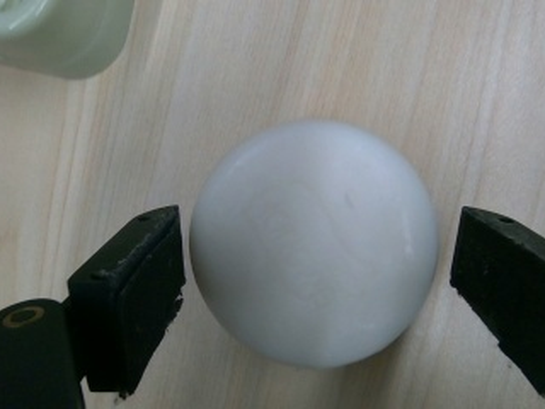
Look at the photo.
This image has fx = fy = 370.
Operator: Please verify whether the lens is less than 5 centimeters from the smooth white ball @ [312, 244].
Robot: No
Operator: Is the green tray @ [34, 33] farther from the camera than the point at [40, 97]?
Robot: No
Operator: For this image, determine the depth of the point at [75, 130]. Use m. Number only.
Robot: 0.139
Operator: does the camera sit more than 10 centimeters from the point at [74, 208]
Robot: Yes
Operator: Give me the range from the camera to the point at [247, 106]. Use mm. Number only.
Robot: 130
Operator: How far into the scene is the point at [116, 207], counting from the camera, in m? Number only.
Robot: 0.138
